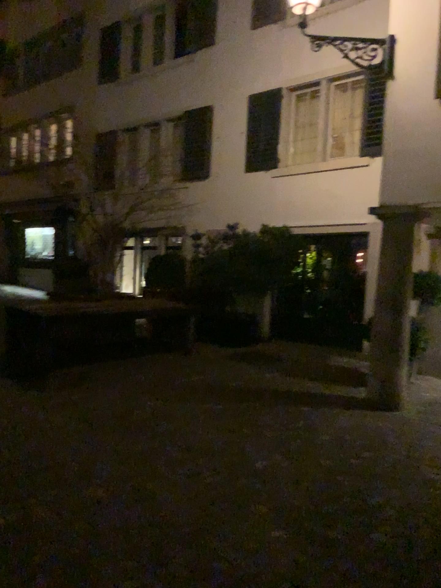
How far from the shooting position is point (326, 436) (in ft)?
14.3

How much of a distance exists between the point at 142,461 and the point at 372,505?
1622 millimetres

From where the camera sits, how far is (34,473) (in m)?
3.21

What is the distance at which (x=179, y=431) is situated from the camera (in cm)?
424

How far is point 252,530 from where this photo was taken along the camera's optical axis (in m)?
2.78

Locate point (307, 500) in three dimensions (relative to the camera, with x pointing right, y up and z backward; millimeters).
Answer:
(575, -1391, -3164)

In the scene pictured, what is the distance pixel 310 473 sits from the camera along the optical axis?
3584 mm

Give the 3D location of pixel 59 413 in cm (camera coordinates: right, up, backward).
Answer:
(-146, -115, -442)

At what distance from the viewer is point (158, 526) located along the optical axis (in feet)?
8.92

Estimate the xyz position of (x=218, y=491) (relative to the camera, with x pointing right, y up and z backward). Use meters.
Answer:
(-0.01, -1.35, -3.22)

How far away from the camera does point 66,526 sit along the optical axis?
263 cm

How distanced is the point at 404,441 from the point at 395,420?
24.8 inches

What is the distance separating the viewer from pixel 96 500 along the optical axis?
2.93 meters

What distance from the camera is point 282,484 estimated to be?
11.1ft
